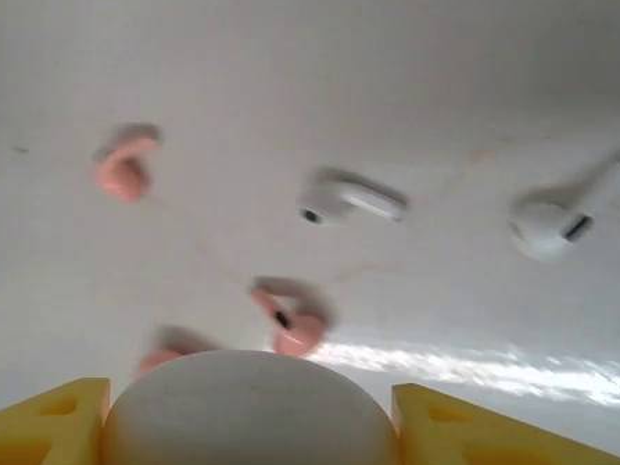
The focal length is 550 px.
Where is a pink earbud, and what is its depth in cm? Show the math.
Location: (119, 175)
Edge pixels: (116, 198), (130, 140)
Apparent span = √((130 − 116)² + (198 − 140)²) = 60 px
Actual span ≈ 2.4 cm
Depth = focal length × actual span ÷ apparent span = 550 × 2.4 ÷ 60 = 22.0 cm
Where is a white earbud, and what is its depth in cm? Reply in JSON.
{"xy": [545, 229], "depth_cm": 15.2}
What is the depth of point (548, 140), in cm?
14.7
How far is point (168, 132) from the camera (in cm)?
21.0
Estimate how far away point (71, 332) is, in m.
0.269
